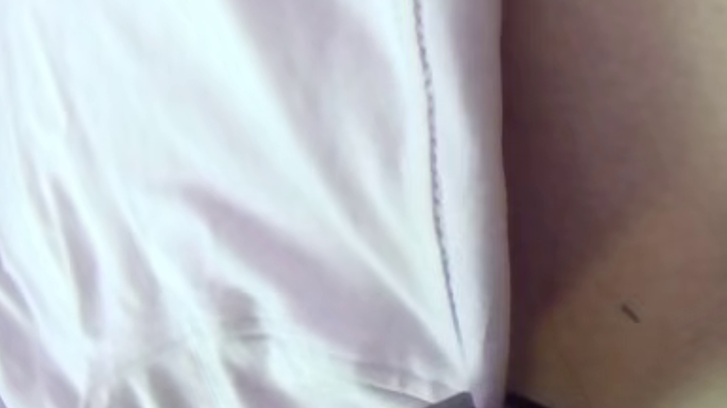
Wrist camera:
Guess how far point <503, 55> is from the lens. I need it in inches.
Roughly 4.2 inches.
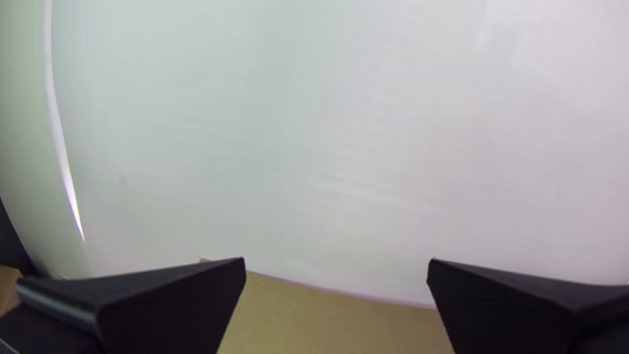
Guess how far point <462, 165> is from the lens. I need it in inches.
Roughly 18.8 inches.
